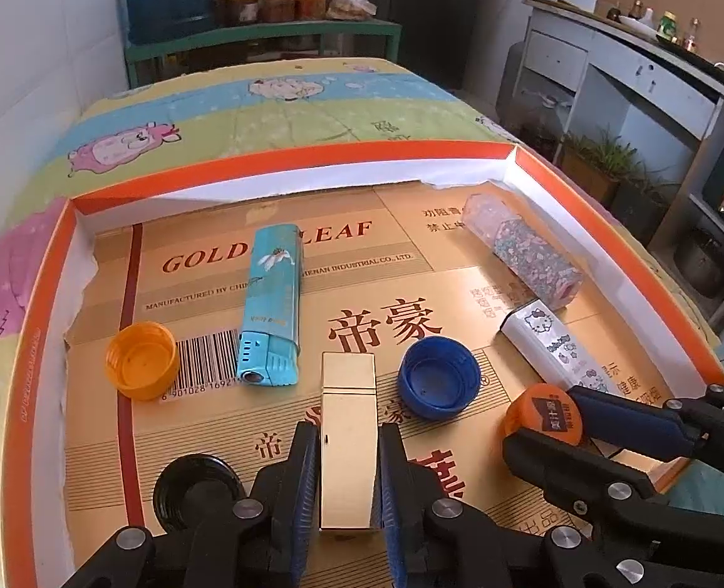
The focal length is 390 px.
Q: Distance from camera to the teal lighter at (271, 306) minus distance to the black cap at (196, 490): what is it?
Options: 34 millimetres | 49 millimetres
A: 49 millimetres
Q: The shallow orange-rimmed tray at (293, 156) vs the gold lighter at (349, 406): is the first one farther from the camera?
Options: Yes | No
A: Yes
Q: The blue cap at (438, 377) is it farther from camera than the spot at pixel (111, 131)?
Options: No | Yes
A: No
Q: what is distance of the yellow-orange cap at (142, 359) to the camera
Options: 264 millimetres | 1094 millimetres | 537 millimetres | 130 millimetres
A: 130 millimetres
Q: Camera distance of the spot at pixel (428, 449)?
Options: 210 millimetres | 79 millimetres | 342 millimetres | 129 millimetres
A: 129 millimetres
